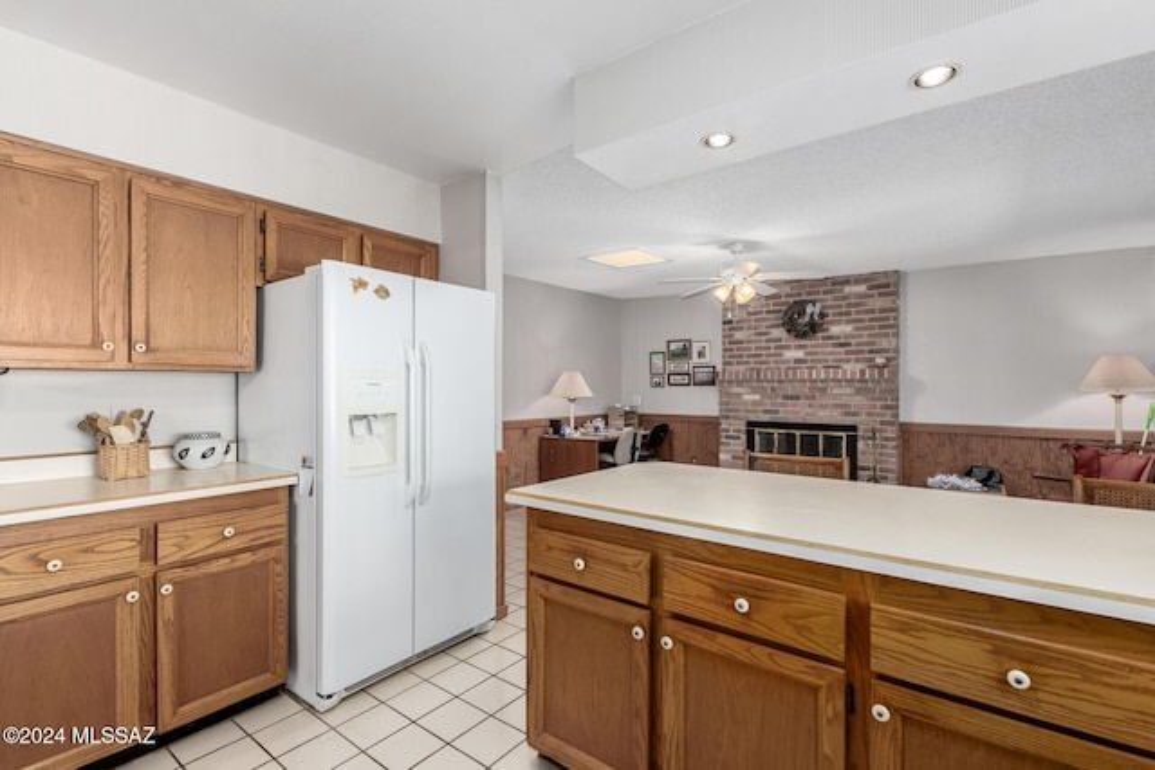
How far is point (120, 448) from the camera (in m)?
2.115
